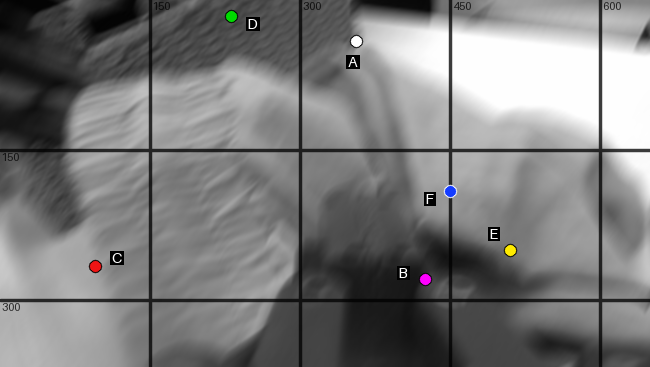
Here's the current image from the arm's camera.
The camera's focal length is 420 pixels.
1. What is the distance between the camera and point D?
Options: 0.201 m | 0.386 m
0.386 m
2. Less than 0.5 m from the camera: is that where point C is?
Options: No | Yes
Yes
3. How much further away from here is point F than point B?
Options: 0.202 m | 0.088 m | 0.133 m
0.088 m
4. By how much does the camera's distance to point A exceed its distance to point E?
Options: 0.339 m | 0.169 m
0.339 m
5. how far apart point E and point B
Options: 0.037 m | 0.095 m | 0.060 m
0.095 m
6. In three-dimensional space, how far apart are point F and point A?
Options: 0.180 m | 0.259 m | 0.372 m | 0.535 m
0.372 m
